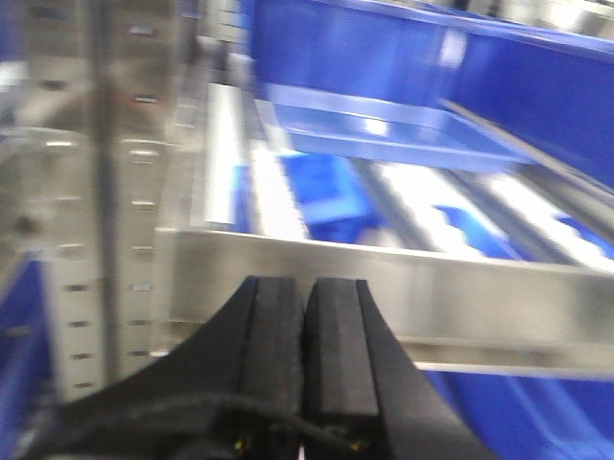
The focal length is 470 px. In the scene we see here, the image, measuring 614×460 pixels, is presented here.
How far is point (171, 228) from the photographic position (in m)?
0.289

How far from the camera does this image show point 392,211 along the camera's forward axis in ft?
1.568

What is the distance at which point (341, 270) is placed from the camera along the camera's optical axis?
1.010 ft

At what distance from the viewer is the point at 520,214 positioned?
52.7 centimetres

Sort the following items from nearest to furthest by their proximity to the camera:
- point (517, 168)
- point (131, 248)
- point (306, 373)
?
point (306, 373), point (131, 248), point (517, 168)

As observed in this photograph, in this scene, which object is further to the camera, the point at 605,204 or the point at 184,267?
the point at 605,204

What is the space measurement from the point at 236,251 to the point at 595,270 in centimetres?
25.8

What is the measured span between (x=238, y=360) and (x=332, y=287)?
1.33 inches

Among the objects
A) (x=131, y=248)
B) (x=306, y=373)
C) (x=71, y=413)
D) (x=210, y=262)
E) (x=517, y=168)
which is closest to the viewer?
(x=71, y=413)

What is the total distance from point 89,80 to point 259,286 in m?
0.297

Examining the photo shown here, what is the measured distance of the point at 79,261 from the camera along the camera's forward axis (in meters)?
0.446

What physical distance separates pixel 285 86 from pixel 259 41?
0.290ft

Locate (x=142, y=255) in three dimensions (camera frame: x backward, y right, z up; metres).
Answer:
(-0.445, -0.144, -0.044)

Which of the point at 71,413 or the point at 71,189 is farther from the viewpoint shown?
the point at 71,189

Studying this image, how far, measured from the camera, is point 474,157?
0.617m

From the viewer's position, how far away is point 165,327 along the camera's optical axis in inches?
12.08

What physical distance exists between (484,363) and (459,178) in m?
0.294

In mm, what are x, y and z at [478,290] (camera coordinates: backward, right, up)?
(-330, 127, -57)

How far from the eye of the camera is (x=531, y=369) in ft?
1.212

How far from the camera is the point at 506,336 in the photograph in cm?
35.1

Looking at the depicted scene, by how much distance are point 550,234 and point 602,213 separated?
0.127 meters

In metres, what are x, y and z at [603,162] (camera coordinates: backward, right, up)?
(-0.645, 0.416, 0.063)
